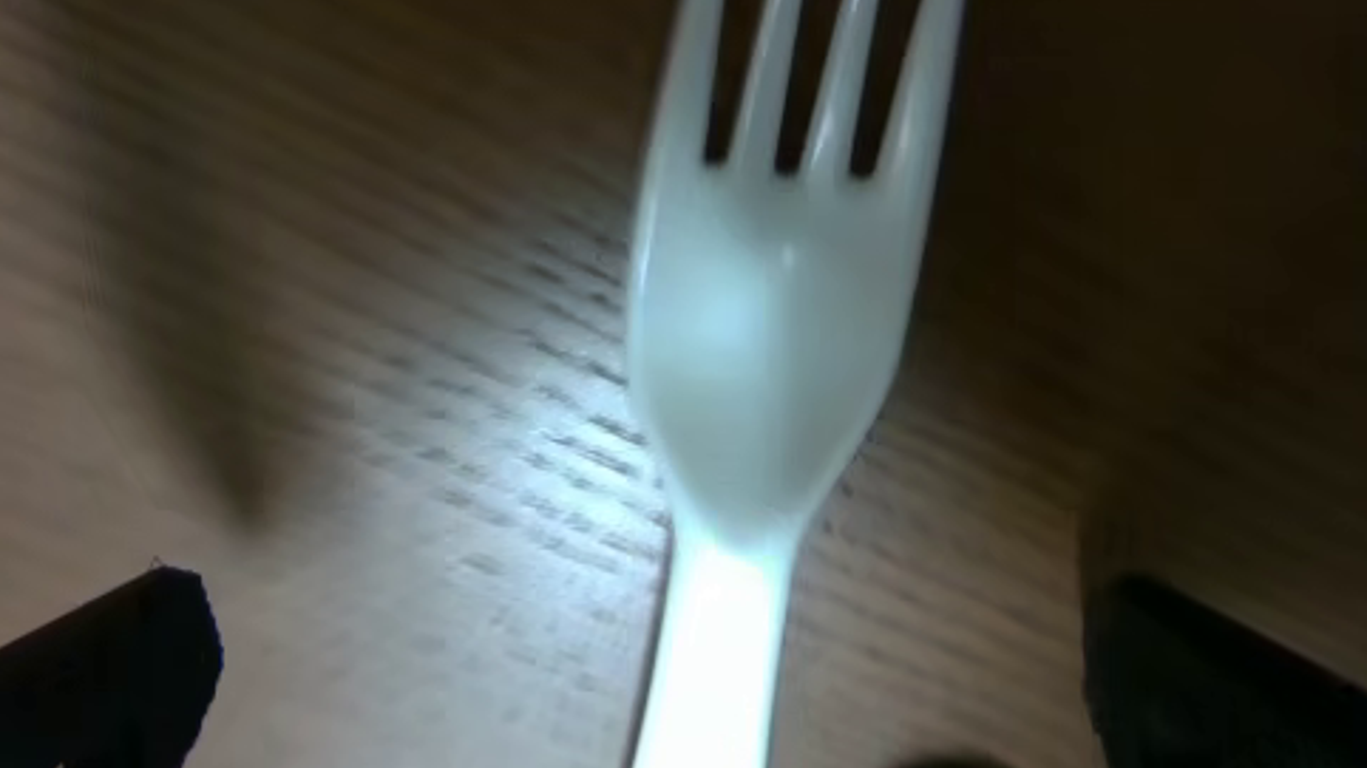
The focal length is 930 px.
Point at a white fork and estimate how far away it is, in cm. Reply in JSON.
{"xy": [784, 324], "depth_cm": 8.9}
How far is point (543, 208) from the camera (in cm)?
8.9
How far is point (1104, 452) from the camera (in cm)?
9.7
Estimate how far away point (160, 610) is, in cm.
8.8
